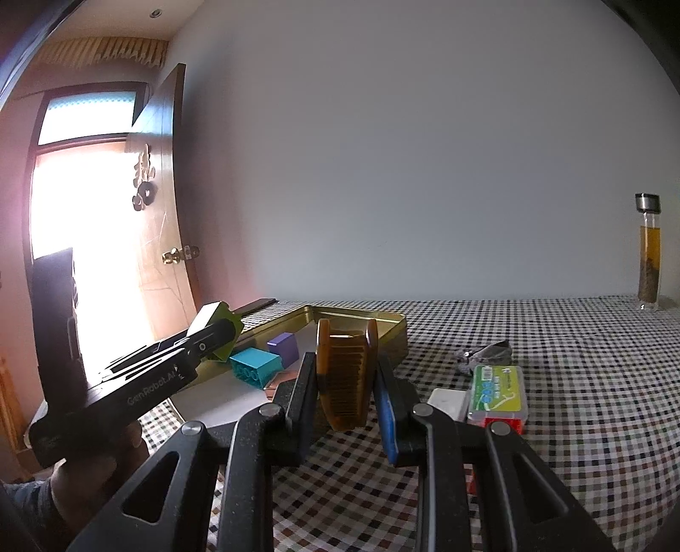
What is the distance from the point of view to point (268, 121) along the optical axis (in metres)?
0.649

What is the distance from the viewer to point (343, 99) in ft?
1.711

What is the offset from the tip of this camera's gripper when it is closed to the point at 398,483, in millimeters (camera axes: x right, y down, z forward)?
(38, 98, 16)

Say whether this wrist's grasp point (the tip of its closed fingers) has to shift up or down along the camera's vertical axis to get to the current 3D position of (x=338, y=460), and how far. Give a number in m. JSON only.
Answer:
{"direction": "down", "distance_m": 0.098}

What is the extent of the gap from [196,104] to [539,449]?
4.689 ft

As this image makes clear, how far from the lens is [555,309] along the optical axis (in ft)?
1.177

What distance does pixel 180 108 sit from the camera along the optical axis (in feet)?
2.400

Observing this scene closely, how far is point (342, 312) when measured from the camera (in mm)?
412

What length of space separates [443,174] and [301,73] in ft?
1.675

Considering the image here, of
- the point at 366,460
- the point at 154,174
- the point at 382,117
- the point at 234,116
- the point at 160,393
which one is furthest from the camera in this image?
the point at 154,174

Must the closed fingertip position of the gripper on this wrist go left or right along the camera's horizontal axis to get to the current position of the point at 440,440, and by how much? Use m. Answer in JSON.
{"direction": "right", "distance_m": 0.026}

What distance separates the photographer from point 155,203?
2.937 feet

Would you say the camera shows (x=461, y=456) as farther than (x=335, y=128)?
No

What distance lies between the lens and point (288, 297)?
0.780m

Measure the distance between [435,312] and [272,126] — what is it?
2.241 ft

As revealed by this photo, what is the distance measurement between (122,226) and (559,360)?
1940 mm

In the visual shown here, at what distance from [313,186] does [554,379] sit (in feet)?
2.123

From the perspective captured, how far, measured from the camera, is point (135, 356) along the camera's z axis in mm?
151

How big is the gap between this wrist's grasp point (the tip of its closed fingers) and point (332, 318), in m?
0.296

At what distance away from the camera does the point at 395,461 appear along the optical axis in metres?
0.064

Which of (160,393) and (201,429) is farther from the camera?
(160,393)

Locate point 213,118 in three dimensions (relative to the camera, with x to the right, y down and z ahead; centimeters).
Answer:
(-51.7, -69.1, 77.3)

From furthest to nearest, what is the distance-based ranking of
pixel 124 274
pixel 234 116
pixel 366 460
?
1. pixel 124 274
2. pixel 234 116
3. pixel 366 460

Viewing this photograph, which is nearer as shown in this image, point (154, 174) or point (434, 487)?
point (434, 487)

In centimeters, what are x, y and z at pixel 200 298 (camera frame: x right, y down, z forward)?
(-56.1, 2.5, 92.0)

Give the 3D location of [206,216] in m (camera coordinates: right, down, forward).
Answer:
(-0.542, -0.302, 0.906)

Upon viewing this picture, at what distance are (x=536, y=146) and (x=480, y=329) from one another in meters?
0.385
